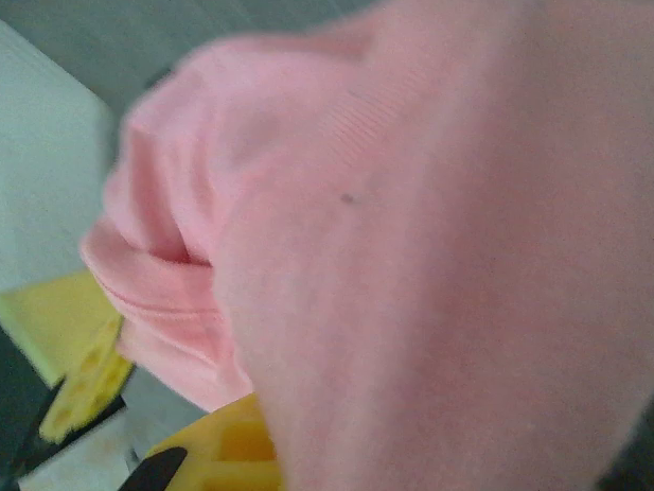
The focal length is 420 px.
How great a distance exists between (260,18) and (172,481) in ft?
0.75

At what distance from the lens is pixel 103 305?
145mm

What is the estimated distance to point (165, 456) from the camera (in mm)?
62

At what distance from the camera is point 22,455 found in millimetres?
139

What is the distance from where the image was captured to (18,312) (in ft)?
0.43

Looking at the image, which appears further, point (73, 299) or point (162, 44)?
point (162, 44)

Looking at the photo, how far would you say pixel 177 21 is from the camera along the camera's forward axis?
272mm

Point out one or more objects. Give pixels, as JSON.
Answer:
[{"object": "t-shirt", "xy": [434, 270]}]

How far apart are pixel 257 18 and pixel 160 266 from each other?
0.516 ft

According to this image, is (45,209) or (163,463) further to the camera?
(45,209)

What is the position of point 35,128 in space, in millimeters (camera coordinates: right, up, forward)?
(-367, 147, 521)

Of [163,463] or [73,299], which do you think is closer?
[163,463]

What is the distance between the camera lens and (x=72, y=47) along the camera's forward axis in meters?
0.39

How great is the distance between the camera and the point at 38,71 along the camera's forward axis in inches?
17.68

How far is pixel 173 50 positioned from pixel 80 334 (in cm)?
22.1

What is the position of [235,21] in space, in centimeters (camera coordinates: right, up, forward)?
(-5.2, 12.8, 23.6)

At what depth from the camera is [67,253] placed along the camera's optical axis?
26.99 inches
